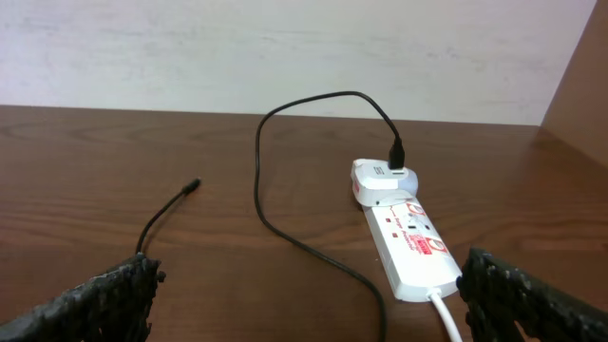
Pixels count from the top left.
To be in line with the black plug at (397, 153), the fingertips should slide eleven centimetres to the right.
